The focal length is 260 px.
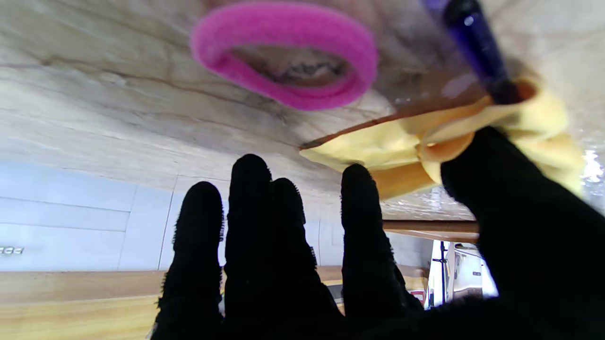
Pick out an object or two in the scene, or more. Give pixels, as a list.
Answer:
- pink band (284,52)
- cloth (425,146)

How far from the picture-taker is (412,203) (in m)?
0.26

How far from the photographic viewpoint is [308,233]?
23.54 inches

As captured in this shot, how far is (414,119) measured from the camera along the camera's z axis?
0.10 metres

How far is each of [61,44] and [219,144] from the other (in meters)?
0.08

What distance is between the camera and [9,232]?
0.880 ft

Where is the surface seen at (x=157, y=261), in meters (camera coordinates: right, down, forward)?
(-0.207, 0.132, 0.367)

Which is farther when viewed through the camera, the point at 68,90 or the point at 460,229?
the point at 460,229

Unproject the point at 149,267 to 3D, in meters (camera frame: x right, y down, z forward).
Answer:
(-0.214, 0.137, 0.359)

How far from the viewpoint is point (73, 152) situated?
0.21 meters

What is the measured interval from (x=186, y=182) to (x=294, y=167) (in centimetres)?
17.3

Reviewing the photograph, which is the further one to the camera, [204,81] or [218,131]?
[218,131]

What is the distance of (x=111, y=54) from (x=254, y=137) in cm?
6.6

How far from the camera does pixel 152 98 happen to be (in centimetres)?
10.2

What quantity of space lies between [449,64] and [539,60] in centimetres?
2.0

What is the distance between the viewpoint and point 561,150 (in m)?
0.08

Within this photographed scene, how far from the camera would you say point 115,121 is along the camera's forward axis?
5.22 inches

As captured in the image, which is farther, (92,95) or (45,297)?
(45,297)
